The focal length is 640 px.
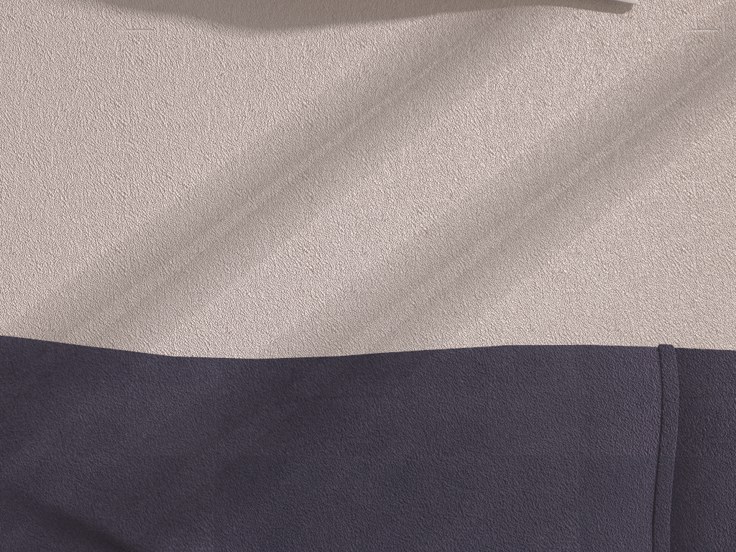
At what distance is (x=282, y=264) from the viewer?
90 cm

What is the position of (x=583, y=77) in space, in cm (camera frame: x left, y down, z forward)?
(-31, -28, 90)

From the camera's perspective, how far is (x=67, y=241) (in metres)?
0.90

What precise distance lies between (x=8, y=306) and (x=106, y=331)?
0.47 ft

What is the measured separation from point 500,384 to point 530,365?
0.05 m

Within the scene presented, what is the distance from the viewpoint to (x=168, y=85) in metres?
0.90

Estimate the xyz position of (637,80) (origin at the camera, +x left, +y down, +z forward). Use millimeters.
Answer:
(-381, -277, 902)

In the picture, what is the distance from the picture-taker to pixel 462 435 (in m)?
0.88

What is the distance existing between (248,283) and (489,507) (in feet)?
1.50

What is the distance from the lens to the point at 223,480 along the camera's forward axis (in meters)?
0.87

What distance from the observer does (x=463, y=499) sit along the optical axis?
2.87 feet

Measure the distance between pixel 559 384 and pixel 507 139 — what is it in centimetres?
35

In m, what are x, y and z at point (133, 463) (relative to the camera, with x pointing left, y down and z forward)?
(0.32, 0.26, 0.87)

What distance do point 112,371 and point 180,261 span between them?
0.18m

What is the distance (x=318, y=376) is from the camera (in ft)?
2.93

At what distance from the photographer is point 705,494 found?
88 centimetres

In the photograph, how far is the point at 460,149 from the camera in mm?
901

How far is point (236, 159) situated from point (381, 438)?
44 cm
